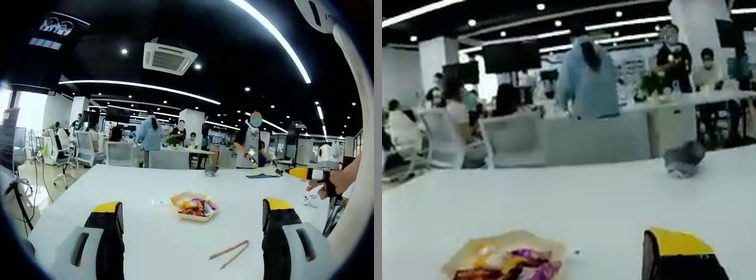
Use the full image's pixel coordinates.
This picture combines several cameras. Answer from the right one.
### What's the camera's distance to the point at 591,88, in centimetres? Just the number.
207.7

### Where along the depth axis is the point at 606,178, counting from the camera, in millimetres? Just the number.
924

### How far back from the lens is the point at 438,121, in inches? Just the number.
87.3

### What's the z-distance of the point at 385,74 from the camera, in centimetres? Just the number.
515.1

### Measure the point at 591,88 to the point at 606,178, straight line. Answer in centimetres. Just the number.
125.3

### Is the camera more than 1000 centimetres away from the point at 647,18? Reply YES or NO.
NO

